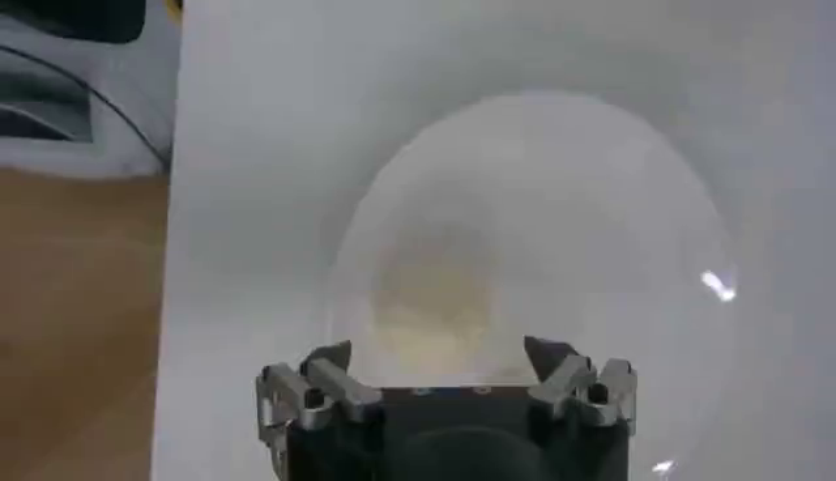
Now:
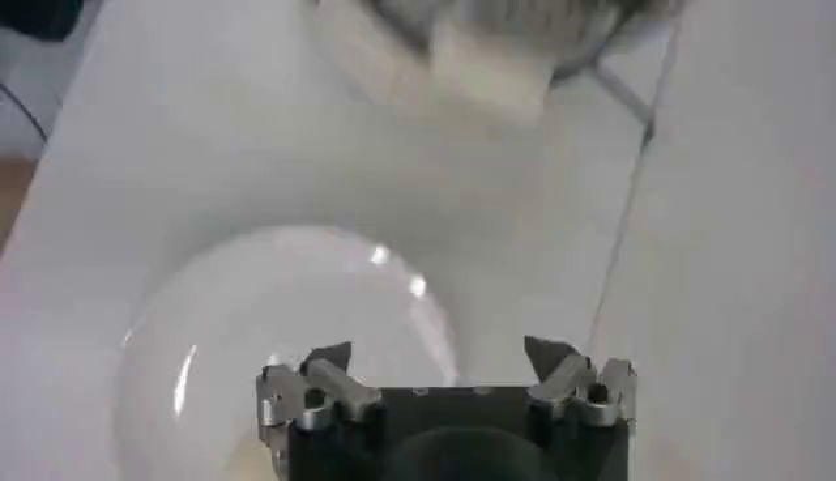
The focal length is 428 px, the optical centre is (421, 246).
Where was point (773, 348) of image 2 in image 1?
out of view
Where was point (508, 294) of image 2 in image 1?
[766, 148]
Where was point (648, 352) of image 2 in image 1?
out of view
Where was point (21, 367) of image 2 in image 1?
[223, 346]
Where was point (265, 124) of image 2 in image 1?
out of view
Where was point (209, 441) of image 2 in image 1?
hidden
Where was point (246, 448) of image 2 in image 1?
hidden
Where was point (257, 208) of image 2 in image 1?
[436, 96]
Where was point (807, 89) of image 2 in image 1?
out of view
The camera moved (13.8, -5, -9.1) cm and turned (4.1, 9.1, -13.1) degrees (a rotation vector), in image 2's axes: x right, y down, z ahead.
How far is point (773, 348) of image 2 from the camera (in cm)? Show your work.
Same point in image 1: out of view, so can't triangulate
Depth by eye ≈ 34.6 cm
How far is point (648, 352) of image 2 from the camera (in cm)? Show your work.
Same point in image 1: out of view, so can't triangulate
Depth by eye ≈ 45.1 cm
